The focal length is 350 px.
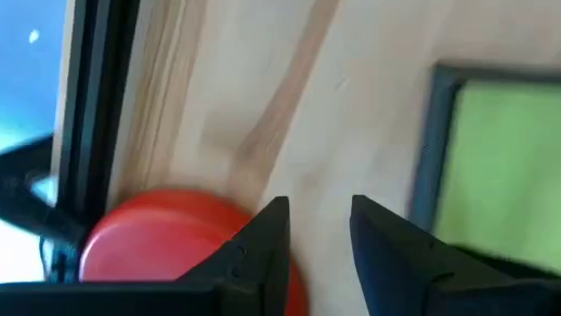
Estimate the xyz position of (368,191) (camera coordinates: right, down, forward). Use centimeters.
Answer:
(4.4, 1.6, 17.4)

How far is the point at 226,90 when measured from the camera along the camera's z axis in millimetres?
181

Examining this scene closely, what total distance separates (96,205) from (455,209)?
197mm

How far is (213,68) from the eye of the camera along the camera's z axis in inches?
7.08

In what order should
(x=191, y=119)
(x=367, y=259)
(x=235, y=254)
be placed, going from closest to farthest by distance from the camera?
(x=235, y=254) → (x=367, y=259) → (x=191, y=119)

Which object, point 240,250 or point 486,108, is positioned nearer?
point 240,250

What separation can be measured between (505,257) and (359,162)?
7.6 cm

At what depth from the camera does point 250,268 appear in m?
0.063

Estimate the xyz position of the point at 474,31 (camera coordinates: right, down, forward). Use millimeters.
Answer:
(79, -51, 137)

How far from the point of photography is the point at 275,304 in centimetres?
7.2

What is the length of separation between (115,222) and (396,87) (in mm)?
165

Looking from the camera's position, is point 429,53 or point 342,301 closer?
point 429,53

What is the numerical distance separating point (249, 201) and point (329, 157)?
0.054 meters

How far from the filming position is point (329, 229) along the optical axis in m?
0.189

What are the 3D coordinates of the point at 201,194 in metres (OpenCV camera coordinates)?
(-0.044, 0.020, 0.199)

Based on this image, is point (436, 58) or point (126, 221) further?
point (126, 221)

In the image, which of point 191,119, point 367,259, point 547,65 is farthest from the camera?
point 191,119

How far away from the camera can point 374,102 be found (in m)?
0.159

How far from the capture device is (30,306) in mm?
36

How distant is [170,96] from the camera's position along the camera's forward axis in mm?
192

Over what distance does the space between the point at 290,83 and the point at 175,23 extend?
0.217ft

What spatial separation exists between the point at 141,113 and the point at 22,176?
0.283 feet

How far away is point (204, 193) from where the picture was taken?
0.202 m
